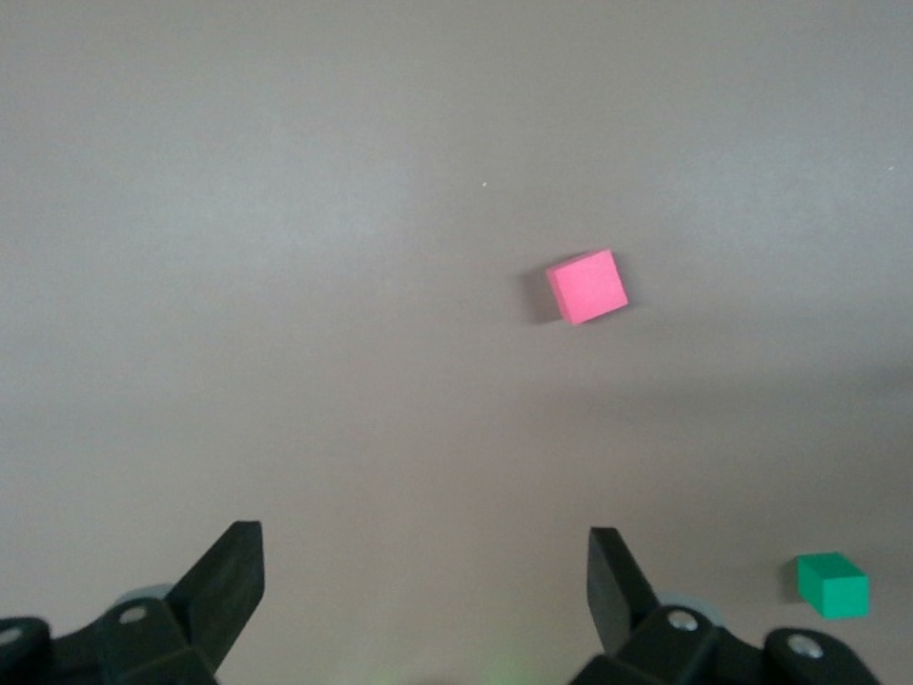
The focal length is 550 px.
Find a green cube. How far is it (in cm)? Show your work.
Location: (832, 585)
Opposite edges: (831, 554), (836, 618)
Apparent size = sqrt((836 - 831)^2 + (618 - 554)^2) = 64 px
Actual size: about 6.9 cm
Depth = focal length * actual size / apparent size = 550 * 6.9 / 64 = 59.3 cm
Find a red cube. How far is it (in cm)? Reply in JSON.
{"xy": [588, 286], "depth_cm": 55.5}
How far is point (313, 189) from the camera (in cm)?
60.1
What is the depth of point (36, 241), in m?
0.618
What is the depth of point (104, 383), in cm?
64.3
